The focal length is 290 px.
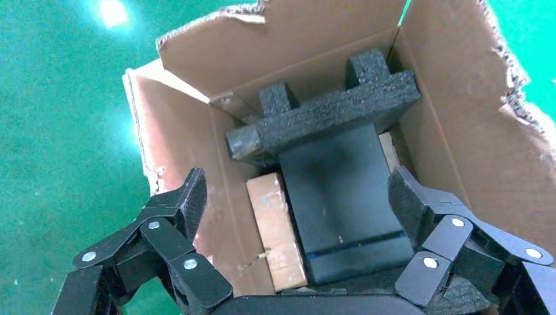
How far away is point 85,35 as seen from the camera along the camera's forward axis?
1.634ft

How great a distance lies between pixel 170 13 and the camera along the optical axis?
0.468 metres

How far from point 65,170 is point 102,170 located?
77 mm

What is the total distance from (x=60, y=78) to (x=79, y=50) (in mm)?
61

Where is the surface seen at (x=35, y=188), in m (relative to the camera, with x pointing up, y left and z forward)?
(-0.051, 0.447, 0.518)

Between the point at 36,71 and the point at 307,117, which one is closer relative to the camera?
the point at 307,117

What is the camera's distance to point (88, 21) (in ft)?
1.630

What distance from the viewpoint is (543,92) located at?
0.365m

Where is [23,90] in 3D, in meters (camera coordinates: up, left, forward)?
(0.131, 0.470, 0.522)

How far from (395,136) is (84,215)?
1.752ft

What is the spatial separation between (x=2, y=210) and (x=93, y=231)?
0.656 feet

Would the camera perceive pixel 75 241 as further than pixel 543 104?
Yes

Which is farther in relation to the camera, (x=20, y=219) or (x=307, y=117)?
(x=20, y=219)

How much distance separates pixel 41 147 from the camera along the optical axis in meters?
0.516

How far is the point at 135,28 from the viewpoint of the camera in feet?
1.575

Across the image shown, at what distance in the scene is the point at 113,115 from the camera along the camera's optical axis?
0.488 meters

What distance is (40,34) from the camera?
0.515m

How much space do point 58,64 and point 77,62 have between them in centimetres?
3.9

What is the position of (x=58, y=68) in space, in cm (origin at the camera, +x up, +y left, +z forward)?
(16.7, 39.7, 50.9)

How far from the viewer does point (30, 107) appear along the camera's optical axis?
52.0 centimetres

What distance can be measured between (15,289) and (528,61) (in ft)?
2.973
